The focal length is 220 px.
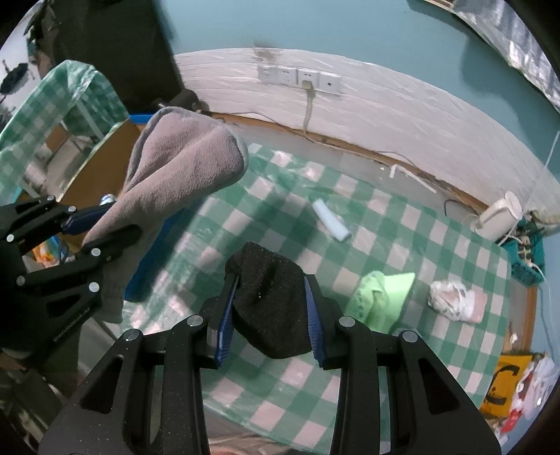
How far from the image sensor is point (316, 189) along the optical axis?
0.332 metres

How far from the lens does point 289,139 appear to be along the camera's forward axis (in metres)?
0.929

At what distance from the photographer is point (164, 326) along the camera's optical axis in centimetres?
25.0

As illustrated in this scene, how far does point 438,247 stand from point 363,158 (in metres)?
0.663

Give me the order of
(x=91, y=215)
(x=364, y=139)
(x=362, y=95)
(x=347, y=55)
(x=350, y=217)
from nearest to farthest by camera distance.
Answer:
(x=91, y=215) < (x=350, y=217) < (x=347, y=55) < (x=362, y=95) < (x=364, y=139)

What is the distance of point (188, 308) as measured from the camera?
26.6cm

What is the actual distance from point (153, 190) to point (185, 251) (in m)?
0.183

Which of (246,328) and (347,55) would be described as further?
(347,55)

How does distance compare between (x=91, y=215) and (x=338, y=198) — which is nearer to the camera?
(x=91, y=215)

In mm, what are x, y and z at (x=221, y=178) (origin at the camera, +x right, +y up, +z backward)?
(-37, 36, -157)

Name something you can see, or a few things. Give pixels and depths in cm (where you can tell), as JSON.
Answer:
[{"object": "crumpled white patterned cloth", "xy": [451, 300]}, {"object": "grey cloth", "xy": [182, 174], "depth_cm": 14.2}, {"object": "green-checked table", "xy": [385, 224], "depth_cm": 29.9}, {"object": "small white tube", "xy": [331, 222], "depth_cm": 30.3}, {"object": "white kettle", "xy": [498, 215]}, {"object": "black knit cloth", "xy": [269, 300], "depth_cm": 10.1}]

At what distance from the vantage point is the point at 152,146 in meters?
0.156

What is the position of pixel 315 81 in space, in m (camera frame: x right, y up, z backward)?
(0.167, 0.540, -0.661)

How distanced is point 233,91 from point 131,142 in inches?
26.13

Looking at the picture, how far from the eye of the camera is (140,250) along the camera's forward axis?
6.18 inches

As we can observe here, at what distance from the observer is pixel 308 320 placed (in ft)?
0.299

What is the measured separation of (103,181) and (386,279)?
57.0 cm

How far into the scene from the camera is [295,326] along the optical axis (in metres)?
0.098
